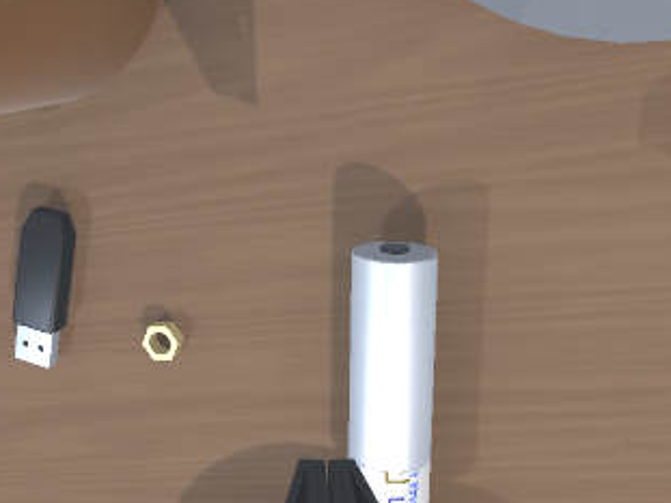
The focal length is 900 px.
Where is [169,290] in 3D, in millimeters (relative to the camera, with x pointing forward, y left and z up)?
(253, 47, -11)

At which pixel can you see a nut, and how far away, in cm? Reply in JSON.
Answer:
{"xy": [156, 346], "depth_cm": 25.7}

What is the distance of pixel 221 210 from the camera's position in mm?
244

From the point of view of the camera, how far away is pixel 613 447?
0.23 m

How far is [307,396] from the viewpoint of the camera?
25.1cm

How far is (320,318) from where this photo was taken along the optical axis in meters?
0.24

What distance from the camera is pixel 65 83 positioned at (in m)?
0.22

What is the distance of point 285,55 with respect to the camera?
0.23 m

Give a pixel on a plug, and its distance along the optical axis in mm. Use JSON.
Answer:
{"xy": [44, 283], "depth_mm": 253}

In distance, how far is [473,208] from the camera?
227 millimetres

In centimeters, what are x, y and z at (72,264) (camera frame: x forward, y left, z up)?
(25.7, 7.7, -0.4)

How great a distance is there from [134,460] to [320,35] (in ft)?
0.46

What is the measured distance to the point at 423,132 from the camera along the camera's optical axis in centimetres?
22.5

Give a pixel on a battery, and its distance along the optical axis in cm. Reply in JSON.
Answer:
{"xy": [393, 374], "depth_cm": 22.1}
